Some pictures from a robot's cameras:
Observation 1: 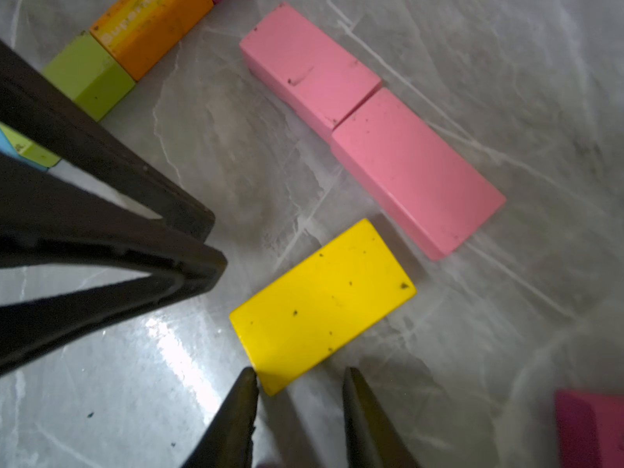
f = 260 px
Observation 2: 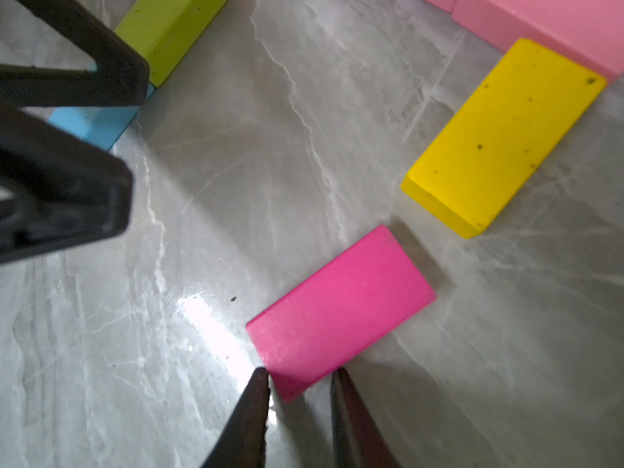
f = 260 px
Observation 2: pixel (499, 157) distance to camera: 89 millimetres
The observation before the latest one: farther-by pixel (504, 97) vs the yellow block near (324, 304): 26 millimetres
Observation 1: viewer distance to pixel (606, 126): 111 millimetres
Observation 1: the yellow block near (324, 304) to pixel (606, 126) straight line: 132 millimetres
